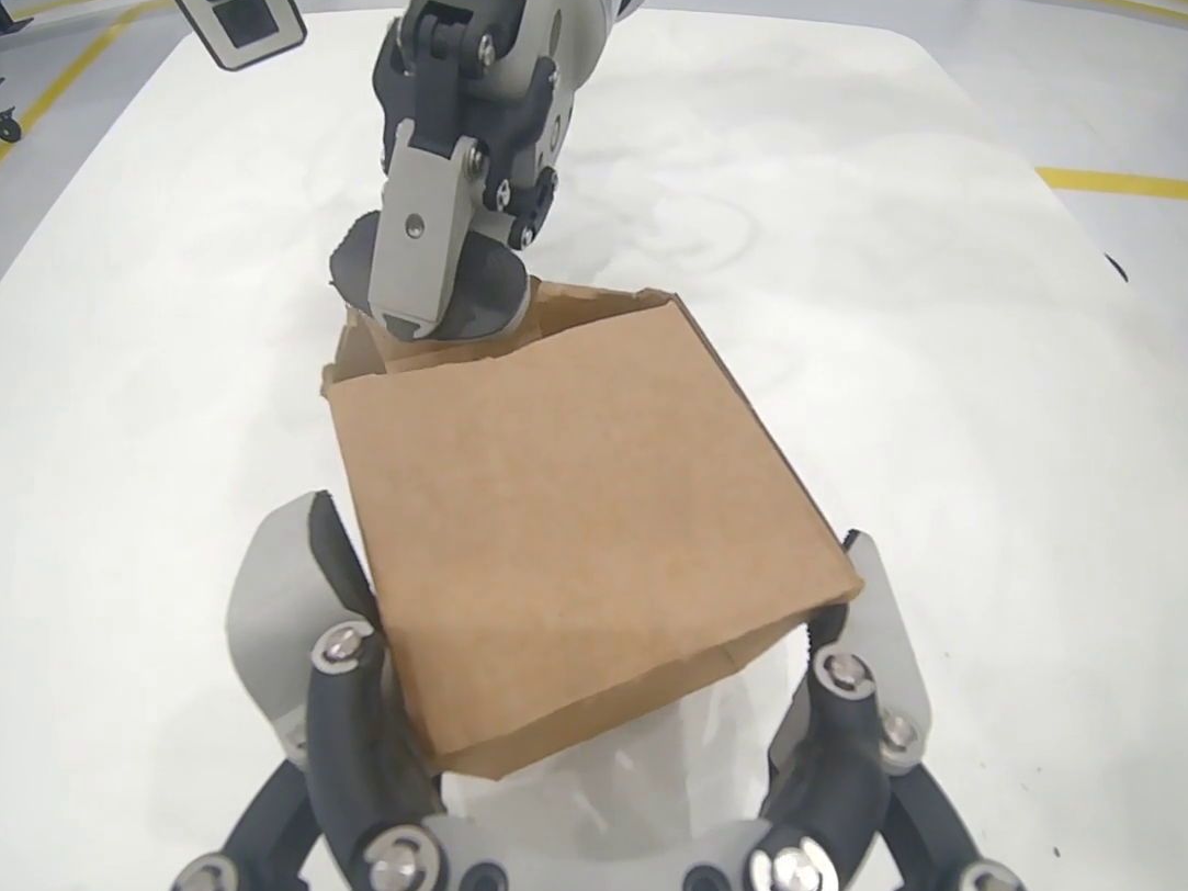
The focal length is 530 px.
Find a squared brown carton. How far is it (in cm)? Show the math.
Pixel: (589, 533)
Opposite edges: (370, 569), (747, 402)
Size in the image = sqrt((747 - 370)**2 + (569 - 402)**2) = 412 px
Actual size ~ 8.0 cm
Distance = focal length * actual size / size in the image = 530 * 8.0 / 412 = 10.3 cm
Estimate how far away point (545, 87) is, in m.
0.139
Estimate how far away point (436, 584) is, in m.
0.088
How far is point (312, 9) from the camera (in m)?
1.821
